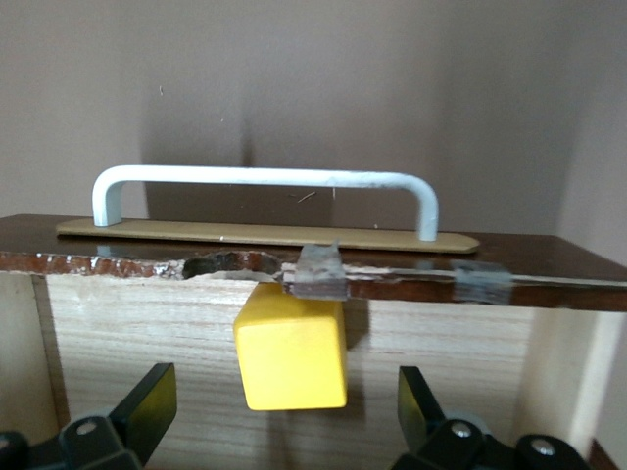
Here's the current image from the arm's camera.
Toward the white handle located at <108, 186>, the yellow block located at <290, 342> must move in the image in this vertical direction: up.
Moving the yellow block located at <290, 342> over to the white handle located at <108, 186> requires a horizontal shift in the frame to the left.
